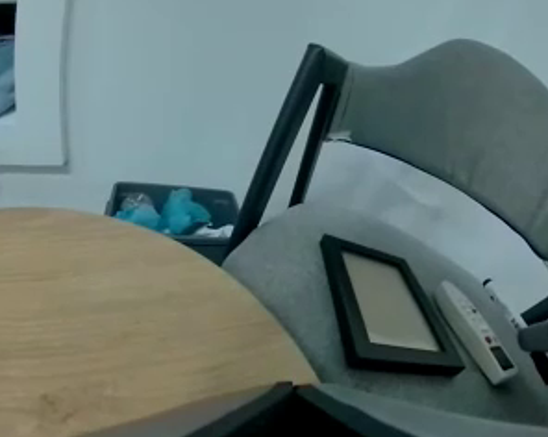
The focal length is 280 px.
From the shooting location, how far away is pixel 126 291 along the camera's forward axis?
20.6cm

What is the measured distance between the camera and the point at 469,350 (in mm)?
221

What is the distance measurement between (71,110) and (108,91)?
0.087 metres

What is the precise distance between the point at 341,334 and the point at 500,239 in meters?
0.737

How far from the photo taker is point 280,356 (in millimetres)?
200

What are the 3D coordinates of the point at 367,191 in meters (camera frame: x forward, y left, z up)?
(0.961, -0.329, 0.099)

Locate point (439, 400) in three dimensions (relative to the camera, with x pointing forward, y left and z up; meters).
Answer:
(0.170, -0.129, -0.141)

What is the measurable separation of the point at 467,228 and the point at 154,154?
0.874 meters

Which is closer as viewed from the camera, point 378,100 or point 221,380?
point 221,380

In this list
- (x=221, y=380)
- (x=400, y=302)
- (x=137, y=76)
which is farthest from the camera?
(x=137, y=76)

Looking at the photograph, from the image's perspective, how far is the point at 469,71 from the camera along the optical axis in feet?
1.391

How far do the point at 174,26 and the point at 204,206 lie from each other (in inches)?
15.02

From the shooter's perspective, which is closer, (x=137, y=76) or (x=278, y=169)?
(x=278, y=169)

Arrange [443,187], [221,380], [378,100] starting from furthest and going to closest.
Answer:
[443,187], [378,100], [221,380]

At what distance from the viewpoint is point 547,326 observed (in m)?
0.172

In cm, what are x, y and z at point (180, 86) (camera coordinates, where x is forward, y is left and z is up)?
(56.5, 19.8, 28.2)

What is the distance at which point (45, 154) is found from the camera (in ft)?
1.714

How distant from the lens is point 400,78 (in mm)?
424

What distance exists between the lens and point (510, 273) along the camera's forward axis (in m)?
0.615

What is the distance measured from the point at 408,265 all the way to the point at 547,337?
0.167 metres

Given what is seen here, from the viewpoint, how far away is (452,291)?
0.896ft

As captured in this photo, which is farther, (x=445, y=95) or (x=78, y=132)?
(x=78, y=132)

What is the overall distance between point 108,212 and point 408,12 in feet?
2.783
